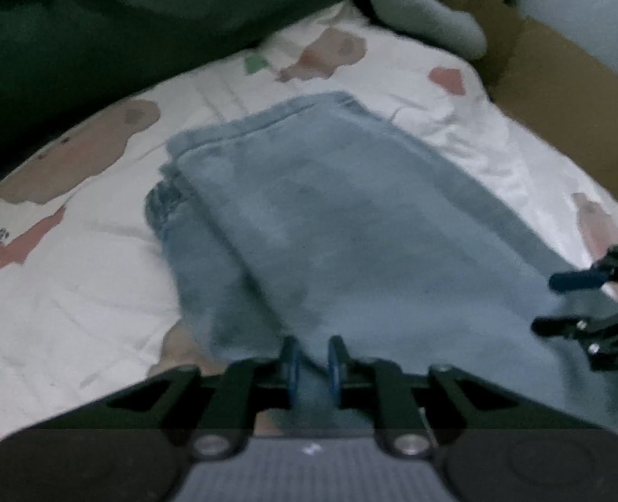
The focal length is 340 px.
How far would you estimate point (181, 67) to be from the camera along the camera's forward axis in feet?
1.178

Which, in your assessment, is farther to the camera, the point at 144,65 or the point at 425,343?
the point at 144,65

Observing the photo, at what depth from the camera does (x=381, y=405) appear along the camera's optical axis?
0.072m

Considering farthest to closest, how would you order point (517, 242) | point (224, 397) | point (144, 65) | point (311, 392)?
1. point (144, 65)
2. point (517, 242)
3. point (311, 392)
4. point (224, 397)

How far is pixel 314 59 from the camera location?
0.395m

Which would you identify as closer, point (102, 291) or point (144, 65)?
point (102, 291)

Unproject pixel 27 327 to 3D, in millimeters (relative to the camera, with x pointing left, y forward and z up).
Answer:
(184, 159, -48)

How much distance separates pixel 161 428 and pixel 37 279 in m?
0.205

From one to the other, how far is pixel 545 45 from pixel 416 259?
577mm

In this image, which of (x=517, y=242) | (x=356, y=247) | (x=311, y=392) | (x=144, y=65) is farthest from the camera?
(x=144, y=65)

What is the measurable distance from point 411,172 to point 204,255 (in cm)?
16.2

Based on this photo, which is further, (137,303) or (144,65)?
(144,65)

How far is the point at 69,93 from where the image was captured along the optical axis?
268 mm

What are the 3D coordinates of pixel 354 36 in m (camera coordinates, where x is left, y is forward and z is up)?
(-0.062, 0.403, 0.302)

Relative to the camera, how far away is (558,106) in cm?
47.4

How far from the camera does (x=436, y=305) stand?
0.196 m

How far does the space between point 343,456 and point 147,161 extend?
28.8 cm

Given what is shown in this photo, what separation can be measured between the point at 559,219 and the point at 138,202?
0.442m

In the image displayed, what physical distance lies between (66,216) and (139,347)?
0.138 m

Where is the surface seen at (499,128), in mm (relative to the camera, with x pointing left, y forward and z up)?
(-273, 411, 179)

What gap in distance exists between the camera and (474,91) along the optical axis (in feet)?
1.372

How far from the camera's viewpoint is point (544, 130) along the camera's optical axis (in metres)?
0.517

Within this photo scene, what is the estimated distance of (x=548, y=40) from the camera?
412 mm
